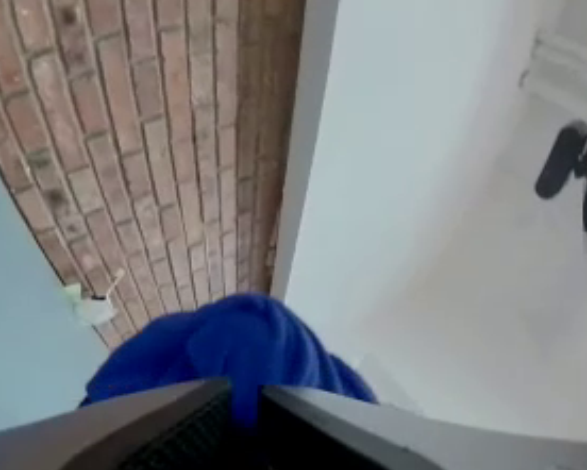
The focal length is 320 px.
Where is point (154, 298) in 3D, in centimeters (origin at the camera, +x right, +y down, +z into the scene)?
(-45.2, 21.3, 97.5)

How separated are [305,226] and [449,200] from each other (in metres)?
1.108

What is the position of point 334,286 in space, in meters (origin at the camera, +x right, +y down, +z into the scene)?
(0.187, 0.227, 1.433)

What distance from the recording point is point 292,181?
899mm

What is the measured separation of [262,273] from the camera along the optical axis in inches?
50.66

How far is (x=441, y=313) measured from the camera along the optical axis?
2.402 metres

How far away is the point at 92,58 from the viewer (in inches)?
17.62

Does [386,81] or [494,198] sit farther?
[494,198]

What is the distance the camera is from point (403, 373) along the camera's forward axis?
7.540 feet

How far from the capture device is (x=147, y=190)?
702 millimetres

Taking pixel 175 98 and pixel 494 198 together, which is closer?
pixel 175 98

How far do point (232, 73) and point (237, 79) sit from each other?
0.021 metres

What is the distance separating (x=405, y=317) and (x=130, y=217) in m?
2.350

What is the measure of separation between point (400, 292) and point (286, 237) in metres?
1.565

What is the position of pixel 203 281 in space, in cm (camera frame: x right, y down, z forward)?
(-31.3, 16.6, 108.3)

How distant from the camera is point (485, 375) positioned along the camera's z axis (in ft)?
6.757

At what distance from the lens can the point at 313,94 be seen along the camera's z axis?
69.7 centimetres

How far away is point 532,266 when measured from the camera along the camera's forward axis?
75.38 inches

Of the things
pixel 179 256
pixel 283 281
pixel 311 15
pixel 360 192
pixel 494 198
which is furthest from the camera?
pixel 494 198

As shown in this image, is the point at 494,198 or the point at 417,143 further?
the point at 494,198

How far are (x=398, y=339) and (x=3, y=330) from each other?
2572mm

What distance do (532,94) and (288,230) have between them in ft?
5.362

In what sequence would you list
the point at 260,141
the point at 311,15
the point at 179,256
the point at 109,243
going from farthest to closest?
the point at 179,256 → the point at 260,141 → the point at 109,243 → the point at 311,15
